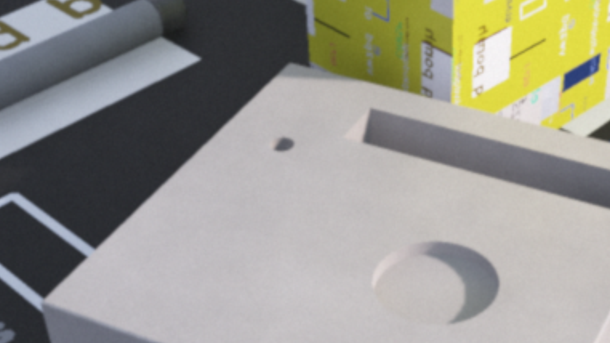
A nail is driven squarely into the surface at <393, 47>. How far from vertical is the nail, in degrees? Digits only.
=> 90
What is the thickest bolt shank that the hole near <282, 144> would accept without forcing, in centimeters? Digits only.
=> 0.7
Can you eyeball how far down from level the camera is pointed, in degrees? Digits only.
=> 36
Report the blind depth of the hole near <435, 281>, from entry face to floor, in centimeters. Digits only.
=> 0.4
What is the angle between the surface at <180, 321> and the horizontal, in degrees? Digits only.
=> 0
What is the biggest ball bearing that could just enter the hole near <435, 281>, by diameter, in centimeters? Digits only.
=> 3.1
